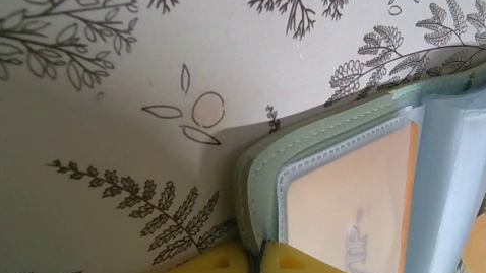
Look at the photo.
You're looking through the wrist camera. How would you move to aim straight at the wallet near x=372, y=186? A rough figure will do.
Approximately 34 mm right and 5 mm up.
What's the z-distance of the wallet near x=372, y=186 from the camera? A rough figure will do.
I'd estimate 113 mm.
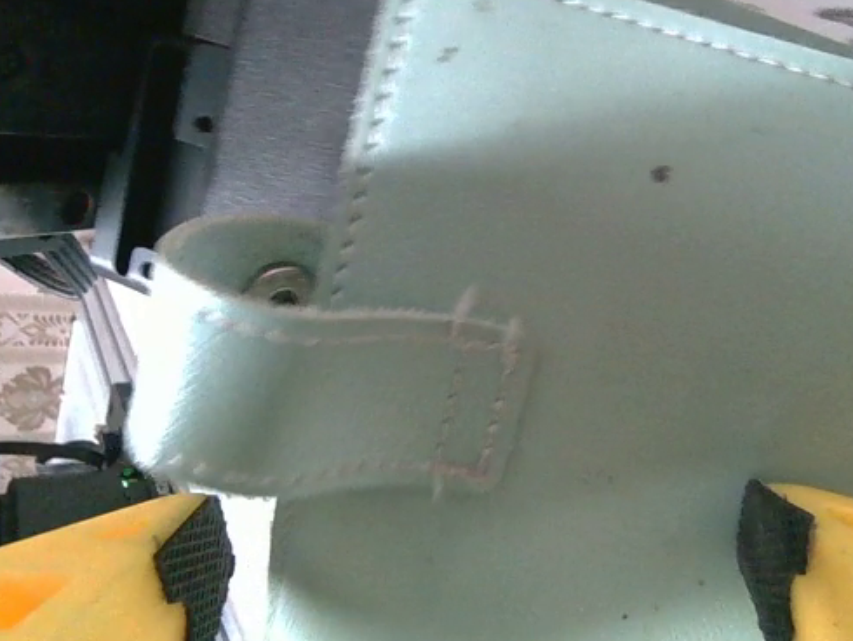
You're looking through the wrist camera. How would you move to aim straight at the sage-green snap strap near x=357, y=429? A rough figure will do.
Approximately 14 mm left and 24 mm up.
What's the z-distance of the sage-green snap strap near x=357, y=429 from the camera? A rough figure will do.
I'd estimate 74 mm.
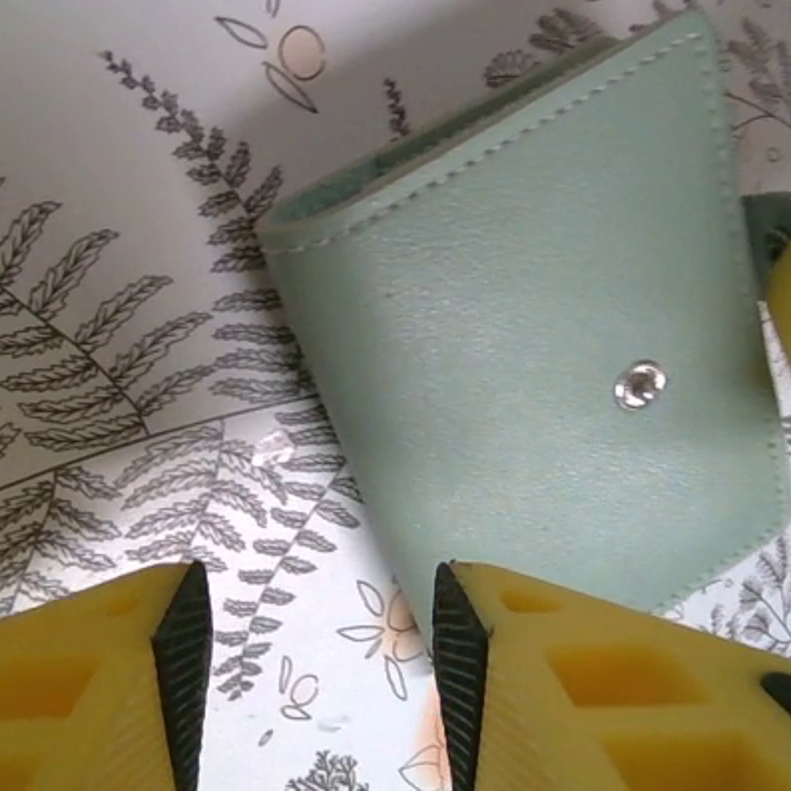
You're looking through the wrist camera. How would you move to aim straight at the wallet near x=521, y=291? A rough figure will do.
Approximately 28 mm right and 27 mm up.
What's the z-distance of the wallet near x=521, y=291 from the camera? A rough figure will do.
I'd estimate 110 mm.
